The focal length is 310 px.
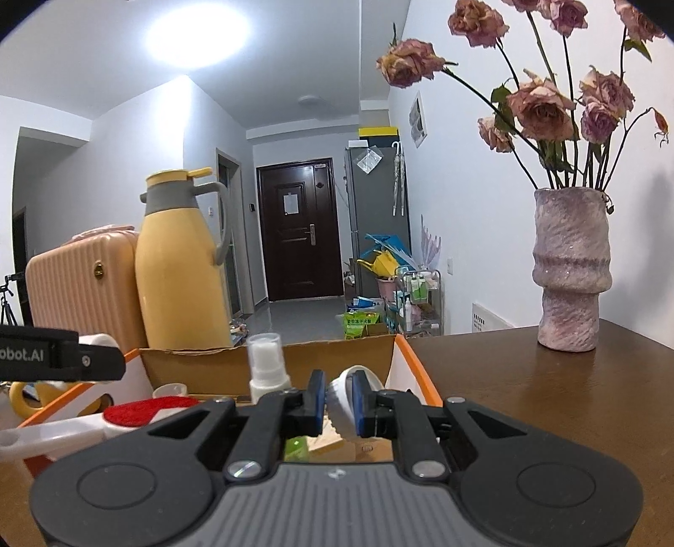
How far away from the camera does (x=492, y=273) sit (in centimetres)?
115.1

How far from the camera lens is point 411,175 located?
2448 millimetres

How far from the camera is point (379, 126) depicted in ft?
10.612

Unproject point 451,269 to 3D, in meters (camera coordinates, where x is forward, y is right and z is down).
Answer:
(1.697, 0.640, -0.199)

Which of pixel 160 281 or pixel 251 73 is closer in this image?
pixel 160 281

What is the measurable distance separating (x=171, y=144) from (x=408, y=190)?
2240 millimetres

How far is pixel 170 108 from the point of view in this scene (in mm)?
2222

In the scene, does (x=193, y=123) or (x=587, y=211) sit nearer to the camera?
(x=587, y=211)

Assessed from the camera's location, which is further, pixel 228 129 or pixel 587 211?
pixel 228 129

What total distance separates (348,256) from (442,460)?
4535 millimetres

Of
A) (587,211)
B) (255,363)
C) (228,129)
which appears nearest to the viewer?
(255,363)

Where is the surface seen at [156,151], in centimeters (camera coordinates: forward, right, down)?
(231.0, -170.2, -142.3)

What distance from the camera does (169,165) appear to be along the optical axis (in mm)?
2338

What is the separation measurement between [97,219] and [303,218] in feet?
9.462

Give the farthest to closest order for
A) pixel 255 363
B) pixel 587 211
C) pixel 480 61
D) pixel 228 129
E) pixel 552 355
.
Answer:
pixel 228 129 → pixel 480 61 → pixel 552 355 → pixel 587 211 → pixel 255 363

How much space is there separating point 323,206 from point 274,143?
1.287 m

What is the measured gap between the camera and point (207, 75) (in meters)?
2.288

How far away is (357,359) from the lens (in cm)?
33.7

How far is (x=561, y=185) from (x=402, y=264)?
6.861 feet

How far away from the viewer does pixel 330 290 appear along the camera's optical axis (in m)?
4.684

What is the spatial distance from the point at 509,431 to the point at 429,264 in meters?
2.256

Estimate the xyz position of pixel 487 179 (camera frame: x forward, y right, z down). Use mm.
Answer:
(1071, 589, -491)

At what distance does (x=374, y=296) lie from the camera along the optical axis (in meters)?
2.998
